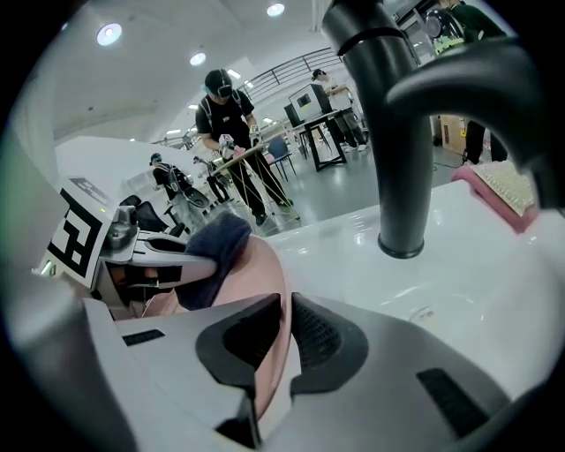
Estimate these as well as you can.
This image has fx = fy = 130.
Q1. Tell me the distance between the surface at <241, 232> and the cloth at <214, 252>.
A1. A straight line from the surface at <241, 232> to the cloth at <214, 252> would be 4.5 cm long.

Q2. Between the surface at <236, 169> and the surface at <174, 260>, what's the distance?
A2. Going straight from the surface at <236, 169> to the surface at <174, 260> covers 123.2 cm.

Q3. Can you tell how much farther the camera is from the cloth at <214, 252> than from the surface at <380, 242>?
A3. The depth of the cloth at <214, 252> exceeds that of the surface at <380, 242> by 4.5 cm.

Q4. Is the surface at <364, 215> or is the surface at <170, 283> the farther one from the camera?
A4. Comparing the surface at <170, 283> and the surface at <364, 215>, the more distant object is the surface at <364, 215>.

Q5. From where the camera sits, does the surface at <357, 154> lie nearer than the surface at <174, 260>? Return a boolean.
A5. false

